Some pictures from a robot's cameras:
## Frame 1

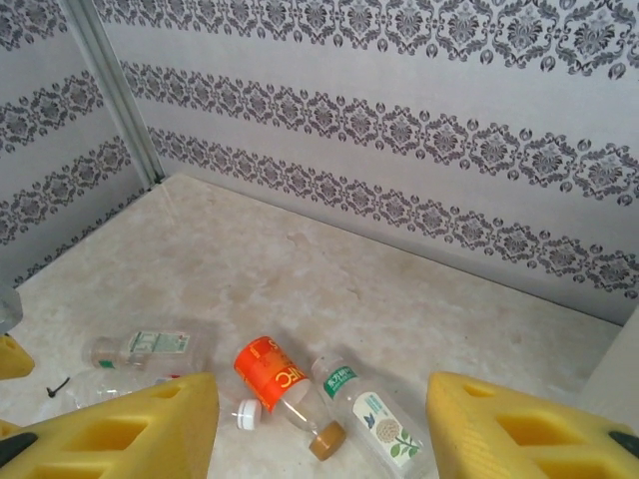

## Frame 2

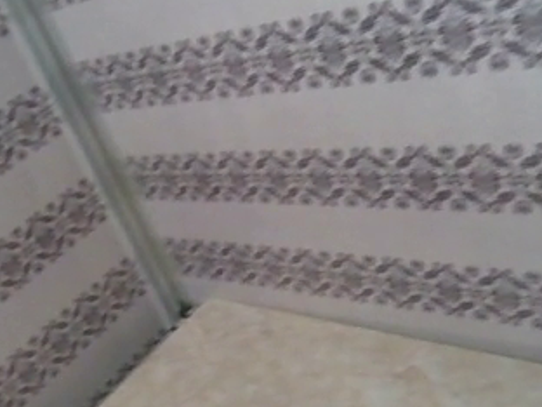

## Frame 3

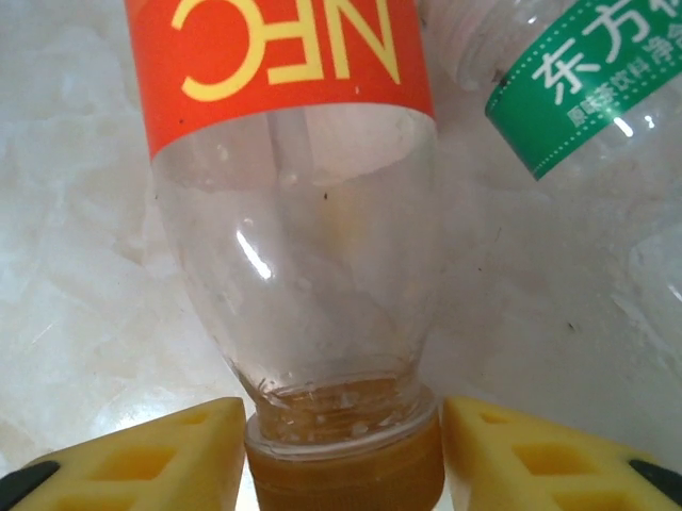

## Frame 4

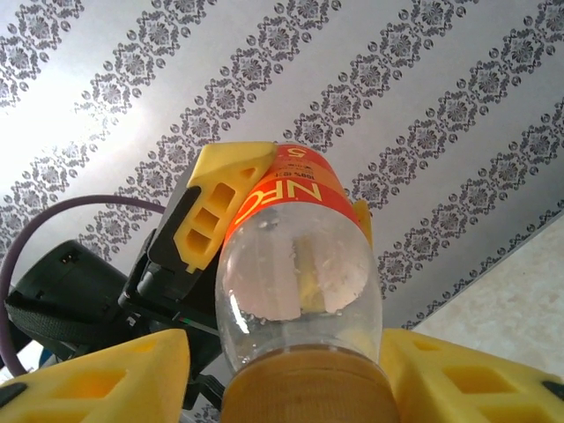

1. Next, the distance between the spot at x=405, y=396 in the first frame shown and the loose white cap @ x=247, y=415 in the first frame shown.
7 inches
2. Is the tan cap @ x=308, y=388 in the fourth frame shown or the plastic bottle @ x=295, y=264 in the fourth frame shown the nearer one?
The tan cap, it seems.
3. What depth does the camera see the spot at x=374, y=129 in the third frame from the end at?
That's 26 inches.
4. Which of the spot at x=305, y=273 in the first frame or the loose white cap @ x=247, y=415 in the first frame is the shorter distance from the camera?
Should be the loose white cap @ x=247, y=415 in the first frame.
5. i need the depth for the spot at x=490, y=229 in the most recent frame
The camera is 23 inches from the spot at x=490, y=229 in the most recent frame.
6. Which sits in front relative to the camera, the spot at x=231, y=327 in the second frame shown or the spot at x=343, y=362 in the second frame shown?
The nearer one is the spot at x=343, y=362 in the second frame shown.
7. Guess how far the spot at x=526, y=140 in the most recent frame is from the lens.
Its depth is about 21 inches.
